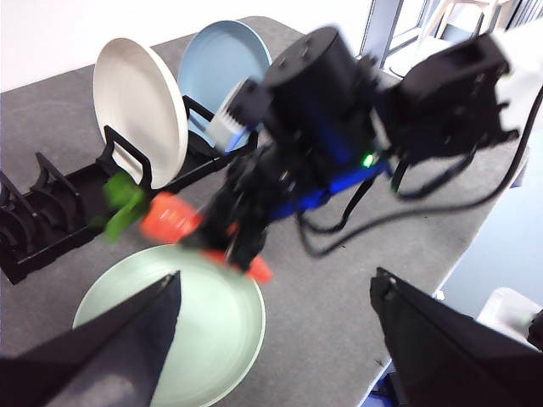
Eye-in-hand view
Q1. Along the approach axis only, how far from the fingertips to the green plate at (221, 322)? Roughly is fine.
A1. 25 centimeters

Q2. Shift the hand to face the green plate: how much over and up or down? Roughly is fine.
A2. left: 6 centimeters, down: 21 centimeters

